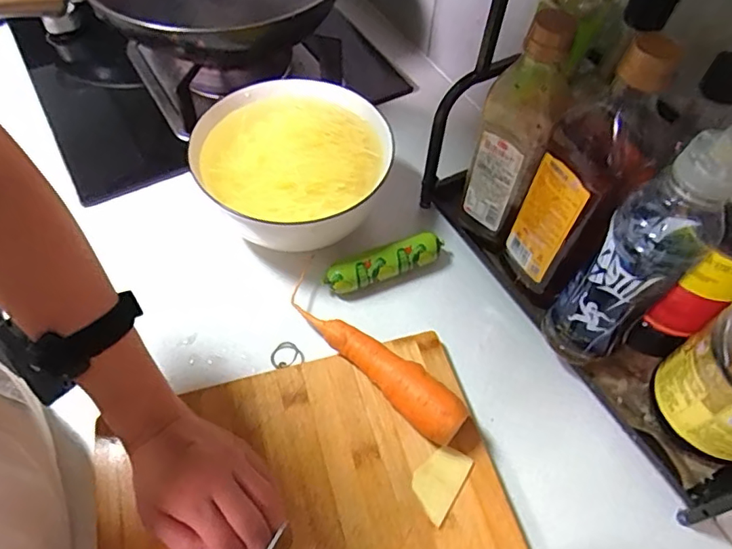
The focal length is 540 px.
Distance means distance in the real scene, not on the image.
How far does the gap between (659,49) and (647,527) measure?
1.191 feet

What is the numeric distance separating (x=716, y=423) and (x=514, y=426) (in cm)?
15.3

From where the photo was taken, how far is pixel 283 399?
18.47 inches

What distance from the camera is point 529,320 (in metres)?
0.536

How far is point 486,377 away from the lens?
1.649 feet

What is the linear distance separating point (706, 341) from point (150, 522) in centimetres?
43.0

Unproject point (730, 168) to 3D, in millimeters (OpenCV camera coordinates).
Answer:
(223, -65, 328)

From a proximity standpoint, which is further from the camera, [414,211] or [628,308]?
[414,211]

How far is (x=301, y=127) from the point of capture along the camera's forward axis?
22.85 inches

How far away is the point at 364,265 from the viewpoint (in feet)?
1.746

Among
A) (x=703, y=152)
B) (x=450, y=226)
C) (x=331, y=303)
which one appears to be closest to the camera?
(x=703, y=152)

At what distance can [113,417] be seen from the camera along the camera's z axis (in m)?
0.389

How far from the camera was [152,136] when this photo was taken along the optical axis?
180.3cm

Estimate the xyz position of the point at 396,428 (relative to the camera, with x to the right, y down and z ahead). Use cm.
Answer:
(2.6, 13.1, 45.6)

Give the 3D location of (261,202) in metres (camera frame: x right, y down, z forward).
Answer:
(-0.101, -0.069, 0.520)

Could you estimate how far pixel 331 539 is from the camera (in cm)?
40.7

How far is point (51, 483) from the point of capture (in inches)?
15.34

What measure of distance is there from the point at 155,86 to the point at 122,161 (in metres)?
1.315

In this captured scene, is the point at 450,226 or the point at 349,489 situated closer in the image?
the point at 349,489

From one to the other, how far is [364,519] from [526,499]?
142 millimetres

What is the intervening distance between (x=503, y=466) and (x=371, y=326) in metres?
0.173

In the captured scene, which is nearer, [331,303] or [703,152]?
[703,152]

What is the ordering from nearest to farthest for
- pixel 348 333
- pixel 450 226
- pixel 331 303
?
pixel 348 333
pixel 331 303
pixel 450 226
